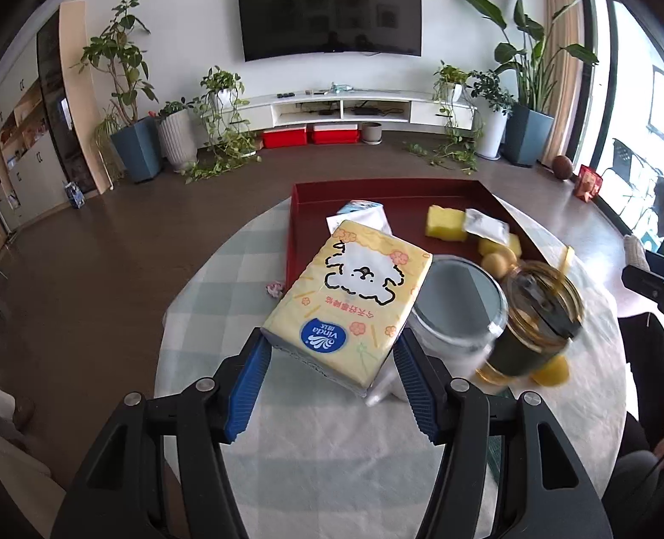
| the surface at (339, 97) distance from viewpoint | 1.466 metres |
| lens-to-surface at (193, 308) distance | 0.297 metres |
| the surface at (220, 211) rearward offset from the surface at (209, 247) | 0.183 metres |
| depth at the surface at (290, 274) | 0.306 metres |
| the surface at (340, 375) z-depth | 0.091 metres |
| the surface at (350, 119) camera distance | 1.613 metres |
